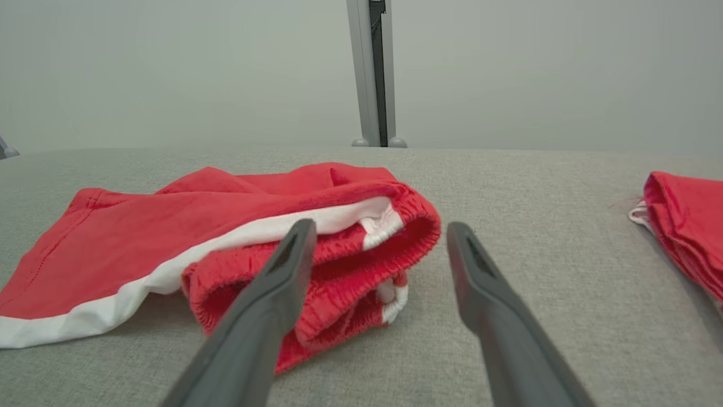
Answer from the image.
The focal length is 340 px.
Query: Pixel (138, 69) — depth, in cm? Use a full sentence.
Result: The depth of pixel (138, 69) is 70.5 cm.
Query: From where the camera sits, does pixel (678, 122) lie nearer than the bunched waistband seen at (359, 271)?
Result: No.
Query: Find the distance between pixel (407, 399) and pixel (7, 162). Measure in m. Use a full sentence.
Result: A straight line from pixel (407, 399) to pixel (7, 162) would be 0.656 m long.
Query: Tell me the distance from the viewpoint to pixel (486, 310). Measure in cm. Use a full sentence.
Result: Seen from the camera, pixel (486, 310) lies at a depth of 7.3 cm.
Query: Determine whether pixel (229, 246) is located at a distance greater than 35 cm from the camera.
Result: No.
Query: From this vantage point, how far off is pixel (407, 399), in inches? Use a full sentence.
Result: Measured from the camera, pixel (407, 399) is 5.8 in away.
